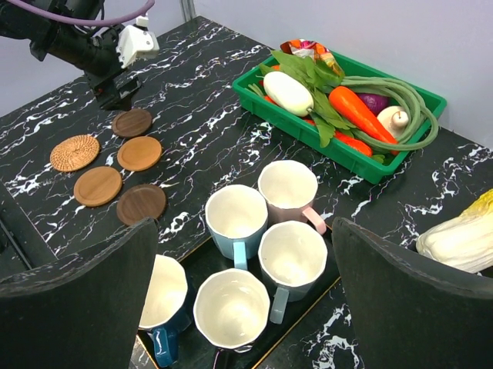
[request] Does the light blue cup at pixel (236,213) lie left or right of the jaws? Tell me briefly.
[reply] Left, I think.
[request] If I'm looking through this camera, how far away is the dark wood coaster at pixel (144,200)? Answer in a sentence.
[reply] It's 54.8 cm away.
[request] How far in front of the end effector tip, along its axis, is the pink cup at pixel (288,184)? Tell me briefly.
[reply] Approx. 20.8 cm.
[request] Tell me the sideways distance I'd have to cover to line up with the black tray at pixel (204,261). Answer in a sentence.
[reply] It's 6.8 cm to the left.
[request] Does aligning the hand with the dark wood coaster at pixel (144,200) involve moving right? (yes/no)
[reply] no
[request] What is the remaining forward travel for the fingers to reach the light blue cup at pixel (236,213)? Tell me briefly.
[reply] 16.5 cm from the fingertips.
